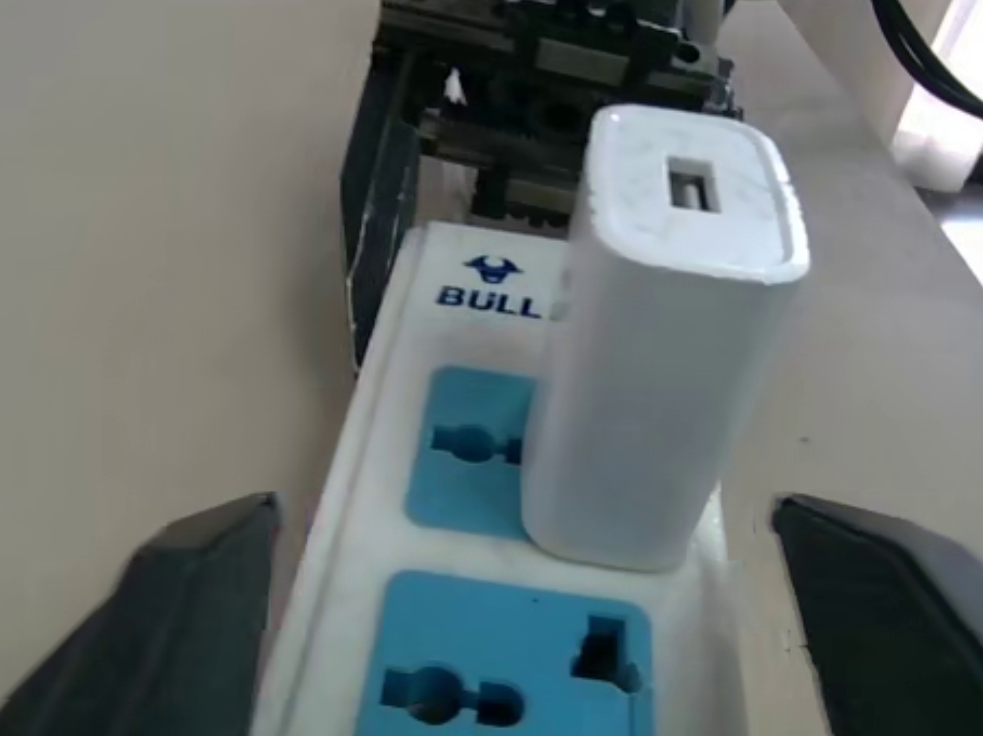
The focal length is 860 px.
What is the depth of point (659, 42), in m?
0.165
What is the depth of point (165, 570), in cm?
7.9
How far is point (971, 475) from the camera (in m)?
0.173
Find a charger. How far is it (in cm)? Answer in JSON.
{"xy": [661, 349], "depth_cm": 8.5}
